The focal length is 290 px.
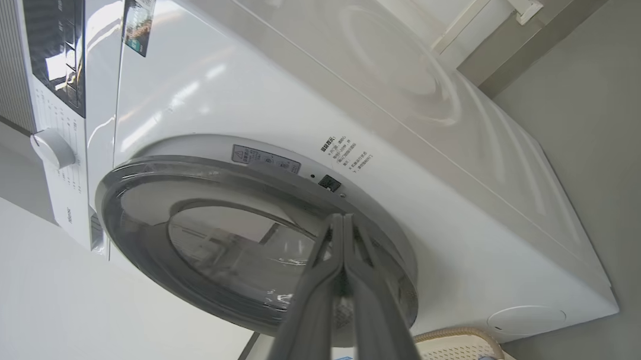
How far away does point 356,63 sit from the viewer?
339 mm

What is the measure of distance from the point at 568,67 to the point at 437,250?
27.09 inches

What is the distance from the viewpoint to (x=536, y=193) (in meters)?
0.422

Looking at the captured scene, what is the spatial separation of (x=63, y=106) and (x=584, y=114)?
2.944ft

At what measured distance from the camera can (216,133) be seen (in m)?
0.306

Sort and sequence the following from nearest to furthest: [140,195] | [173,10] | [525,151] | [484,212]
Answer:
[173,10] → [484,212] → [140,195] → [525,151]

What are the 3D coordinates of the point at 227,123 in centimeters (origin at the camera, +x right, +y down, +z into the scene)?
(-9.2, -5.6, 29.4)

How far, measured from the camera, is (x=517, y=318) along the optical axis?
1.334 feet

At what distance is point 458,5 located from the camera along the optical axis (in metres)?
0.854

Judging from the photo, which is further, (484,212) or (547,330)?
(547,330)

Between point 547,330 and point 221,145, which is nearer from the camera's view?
point 221,145

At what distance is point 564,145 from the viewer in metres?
0.589

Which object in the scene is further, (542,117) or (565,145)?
(542,117)

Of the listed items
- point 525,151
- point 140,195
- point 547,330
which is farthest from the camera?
point 525,151

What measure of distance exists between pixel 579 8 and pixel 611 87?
0.950 feet

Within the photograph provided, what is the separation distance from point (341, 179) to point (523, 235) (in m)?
0.214

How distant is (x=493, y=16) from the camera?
875 millimetres

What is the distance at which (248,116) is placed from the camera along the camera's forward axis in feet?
0.926

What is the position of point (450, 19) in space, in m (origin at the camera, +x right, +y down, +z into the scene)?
(0.404, -0.503, 0.886)

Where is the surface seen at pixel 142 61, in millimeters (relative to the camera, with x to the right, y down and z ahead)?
(-168, -112, 278)

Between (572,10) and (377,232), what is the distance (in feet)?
2.832

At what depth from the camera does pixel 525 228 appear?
12.93 inches

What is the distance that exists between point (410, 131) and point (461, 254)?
155 millimetres
